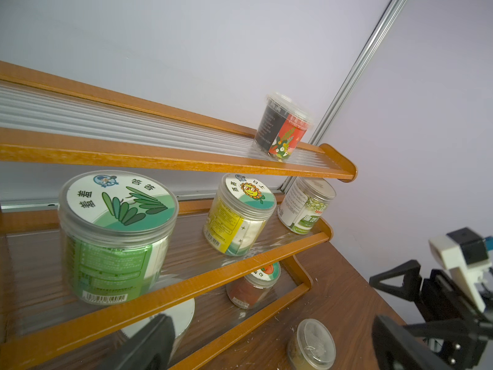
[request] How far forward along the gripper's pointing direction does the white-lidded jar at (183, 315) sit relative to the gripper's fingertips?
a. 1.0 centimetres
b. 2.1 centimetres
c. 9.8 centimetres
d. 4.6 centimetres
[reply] c. 9.8 centimetres
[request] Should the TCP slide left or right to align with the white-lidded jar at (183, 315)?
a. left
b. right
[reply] a. left
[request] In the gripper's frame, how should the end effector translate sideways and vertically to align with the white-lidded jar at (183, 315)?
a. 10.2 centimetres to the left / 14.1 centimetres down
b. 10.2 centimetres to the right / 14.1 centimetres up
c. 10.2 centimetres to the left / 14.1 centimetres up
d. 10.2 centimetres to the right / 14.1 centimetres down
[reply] a. 10.2 centimetres to the left / 14.1 centimetres down
